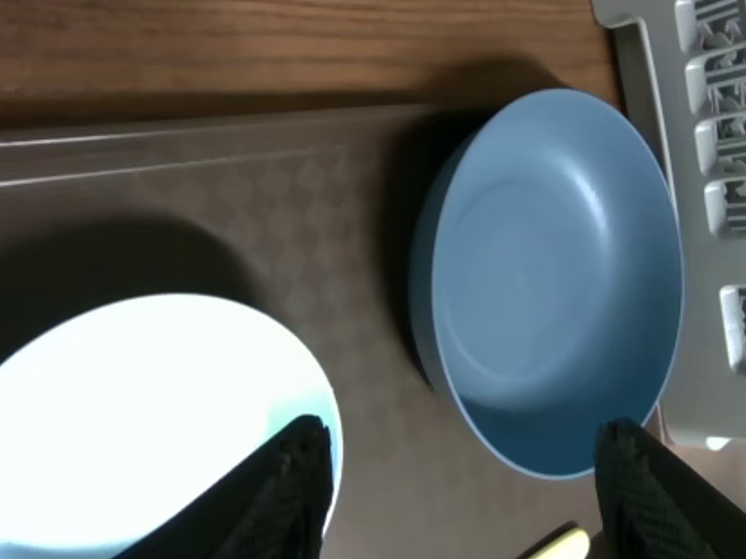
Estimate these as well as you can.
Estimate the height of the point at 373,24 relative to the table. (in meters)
0.000
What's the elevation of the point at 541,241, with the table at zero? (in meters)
0.000
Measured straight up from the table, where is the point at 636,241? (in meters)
0.032
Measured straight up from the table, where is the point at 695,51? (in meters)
0.065
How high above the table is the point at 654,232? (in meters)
0.042
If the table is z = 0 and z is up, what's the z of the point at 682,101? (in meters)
0.054
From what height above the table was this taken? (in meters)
0.248
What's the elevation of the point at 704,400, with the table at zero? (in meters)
0.036
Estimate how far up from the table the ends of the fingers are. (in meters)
0.173
